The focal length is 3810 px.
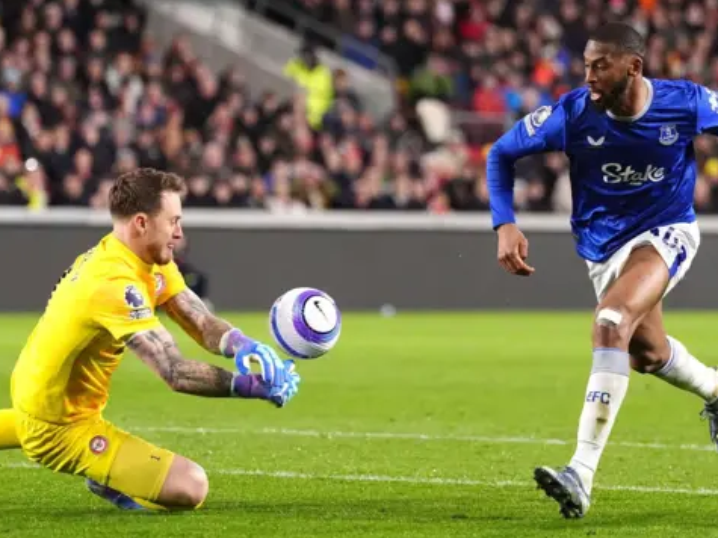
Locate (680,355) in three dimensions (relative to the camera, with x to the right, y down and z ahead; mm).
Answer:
(1520, 410, 17971)

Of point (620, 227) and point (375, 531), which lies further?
point (620, 227)

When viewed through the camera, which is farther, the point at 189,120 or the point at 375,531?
the point at 189,120

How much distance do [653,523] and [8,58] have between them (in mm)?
33182

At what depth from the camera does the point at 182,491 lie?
14.8m

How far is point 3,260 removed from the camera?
4612 centimetres

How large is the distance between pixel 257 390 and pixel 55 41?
3614 centimetres

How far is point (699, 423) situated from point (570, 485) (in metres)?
9.10

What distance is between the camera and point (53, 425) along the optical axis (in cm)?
1476

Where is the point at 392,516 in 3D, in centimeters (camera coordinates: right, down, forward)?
(13, 97, 1498)

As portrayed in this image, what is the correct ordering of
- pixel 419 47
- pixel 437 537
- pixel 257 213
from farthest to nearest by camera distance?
1. pixel 419 47
2. pixel 257 213
3. pixel 437 537

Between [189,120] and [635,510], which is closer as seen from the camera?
[635,510]

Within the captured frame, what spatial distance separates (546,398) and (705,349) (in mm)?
10379

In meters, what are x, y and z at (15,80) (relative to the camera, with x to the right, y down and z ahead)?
(-4.20, -2.30, 46.62)

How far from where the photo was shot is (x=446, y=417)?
23.9 m

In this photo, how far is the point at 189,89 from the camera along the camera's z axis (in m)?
50.2

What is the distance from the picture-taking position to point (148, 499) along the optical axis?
1483 cm

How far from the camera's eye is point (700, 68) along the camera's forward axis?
61.4m

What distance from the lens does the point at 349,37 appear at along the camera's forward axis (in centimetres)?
5947

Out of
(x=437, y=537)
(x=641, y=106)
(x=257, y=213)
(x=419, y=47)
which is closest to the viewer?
(x=437, y=537)

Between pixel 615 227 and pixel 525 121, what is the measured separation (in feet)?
2.45

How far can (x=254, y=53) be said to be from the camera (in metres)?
58.7

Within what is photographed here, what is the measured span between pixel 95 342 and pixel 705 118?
3.45 meters
